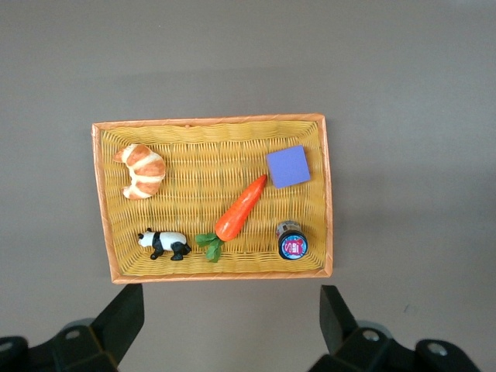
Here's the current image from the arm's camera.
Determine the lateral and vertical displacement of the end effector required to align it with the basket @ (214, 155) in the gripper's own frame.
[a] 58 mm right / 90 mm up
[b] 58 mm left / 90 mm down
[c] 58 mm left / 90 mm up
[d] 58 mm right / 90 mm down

c

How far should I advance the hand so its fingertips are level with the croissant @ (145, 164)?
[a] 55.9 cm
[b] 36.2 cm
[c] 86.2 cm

b

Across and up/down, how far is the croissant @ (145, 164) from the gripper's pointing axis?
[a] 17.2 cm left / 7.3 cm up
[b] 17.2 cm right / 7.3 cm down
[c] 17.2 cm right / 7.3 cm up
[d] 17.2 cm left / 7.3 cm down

a

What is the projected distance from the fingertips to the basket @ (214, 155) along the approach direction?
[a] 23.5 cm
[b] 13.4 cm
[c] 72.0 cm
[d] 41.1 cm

d

